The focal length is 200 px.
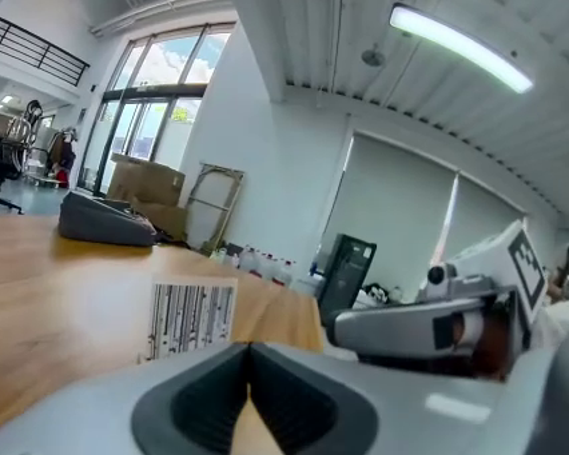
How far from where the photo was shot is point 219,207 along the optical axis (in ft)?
8.780

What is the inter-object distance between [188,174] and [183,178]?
469 millimetres

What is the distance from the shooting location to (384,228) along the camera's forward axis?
2.753 m

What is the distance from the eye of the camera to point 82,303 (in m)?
0.207

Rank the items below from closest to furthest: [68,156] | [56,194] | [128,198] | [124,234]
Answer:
[124,234], [128,198], [56,194], [68,156]

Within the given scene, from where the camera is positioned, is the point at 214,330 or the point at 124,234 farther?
the point at 124,234

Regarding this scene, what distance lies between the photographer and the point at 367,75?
2.051m

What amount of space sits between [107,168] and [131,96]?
1749 millimetres

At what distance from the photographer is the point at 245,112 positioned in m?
2.784

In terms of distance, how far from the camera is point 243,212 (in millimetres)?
2746

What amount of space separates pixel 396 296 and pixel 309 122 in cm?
272.1

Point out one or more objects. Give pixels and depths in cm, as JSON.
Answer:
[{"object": "card stand", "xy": [191, 319], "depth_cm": 16.5}]

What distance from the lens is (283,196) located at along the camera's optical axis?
273.4 centimetres

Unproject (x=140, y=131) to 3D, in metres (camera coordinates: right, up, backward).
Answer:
(-2.898, 2.115, -3.355)

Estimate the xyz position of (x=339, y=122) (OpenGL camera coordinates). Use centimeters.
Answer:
(80.8, 146.5, -270.8)

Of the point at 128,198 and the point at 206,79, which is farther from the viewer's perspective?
the point at 206,79

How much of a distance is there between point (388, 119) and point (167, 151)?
3629 mm

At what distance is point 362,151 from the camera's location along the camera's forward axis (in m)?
2.775
